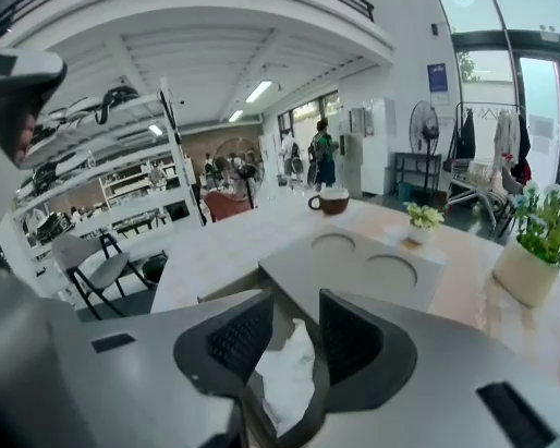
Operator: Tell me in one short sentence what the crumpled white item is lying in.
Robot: The crumpled white item is lying in the open compartment of the grey container.
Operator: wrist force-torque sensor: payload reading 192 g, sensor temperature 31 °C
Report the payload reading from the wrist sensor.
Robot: 192 g
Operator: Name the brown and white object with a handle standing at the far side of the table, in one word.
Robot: Mug
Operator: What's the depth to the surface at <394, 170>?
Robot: approximately 2.42 metres
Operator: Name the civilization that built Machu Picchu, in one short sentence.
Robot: Machu Picchu was built by the Inca civilization.
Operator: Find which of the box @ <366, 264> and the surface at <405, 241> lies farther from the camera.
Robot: the surface at <405, 241>
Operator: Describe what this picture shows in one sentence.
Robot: A gripper with two black textured fingers reaches over a table holding a grey container, a mug and potted plants, in a bright workshop with shelves, fans and people in the background.
